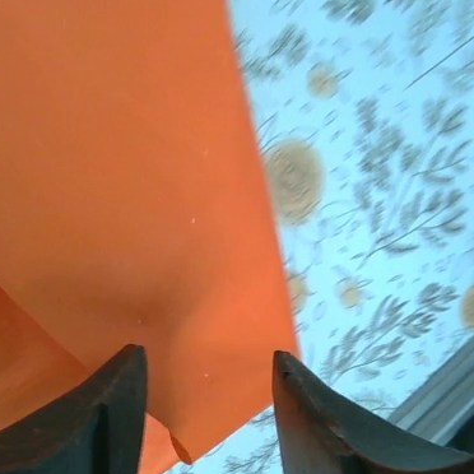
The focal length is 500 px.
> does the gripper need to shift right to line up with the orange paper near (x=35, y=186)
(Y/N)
N
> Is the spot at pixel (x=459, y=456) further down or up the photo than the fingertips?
down
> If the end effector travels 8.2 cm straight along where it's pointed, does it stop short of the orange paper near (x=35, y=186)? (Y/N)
N
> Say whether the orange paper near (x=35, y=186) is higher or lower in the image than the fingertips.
higher
